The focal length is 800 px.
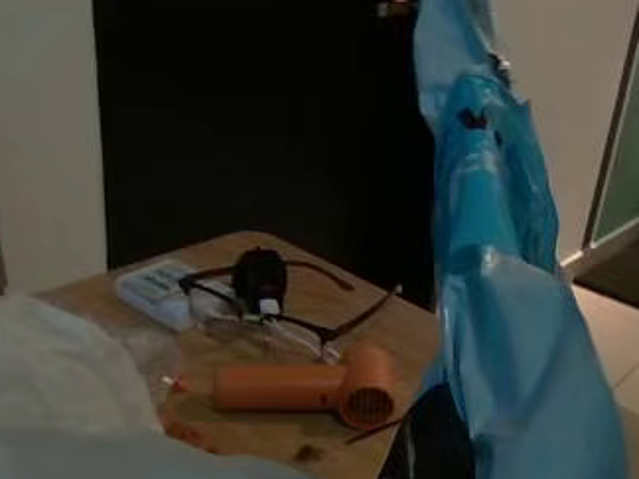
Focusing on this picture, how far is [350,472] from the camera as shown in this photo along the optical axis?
50.2 cm

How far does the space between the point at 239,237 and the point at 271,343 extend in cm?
21.2

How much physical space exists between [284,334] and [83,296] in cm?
17.7

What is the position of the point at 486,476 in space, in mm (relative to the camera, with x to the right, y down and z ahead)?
(16, 23, 74)

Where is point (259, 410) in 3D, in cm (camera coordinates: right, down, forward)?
(-4.1, 11.8, 54.8)

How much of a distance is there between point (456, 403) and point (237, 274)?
0.596 metres

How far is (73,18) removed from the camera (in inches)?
38.25

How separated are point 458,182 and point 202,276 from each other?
1.838 ft

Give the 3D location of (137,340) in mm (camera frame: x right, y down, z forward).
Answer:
(-131, 72, 583)

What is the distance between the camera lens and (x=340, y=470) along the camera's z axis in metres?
0.503

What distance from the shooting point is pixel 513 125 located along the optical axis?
0.459ft

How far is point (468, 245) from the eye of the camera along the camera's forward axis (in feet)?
0.331

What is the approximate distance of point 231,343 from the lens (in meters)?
0.612

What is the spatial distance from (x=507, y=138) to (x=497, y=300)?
5.6cm

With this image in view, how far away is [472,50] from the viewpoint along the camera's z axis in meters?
0.152

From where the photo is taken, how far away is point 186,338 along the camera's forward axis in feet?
2.016

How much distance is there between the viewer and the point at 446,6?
15.8 centimetres
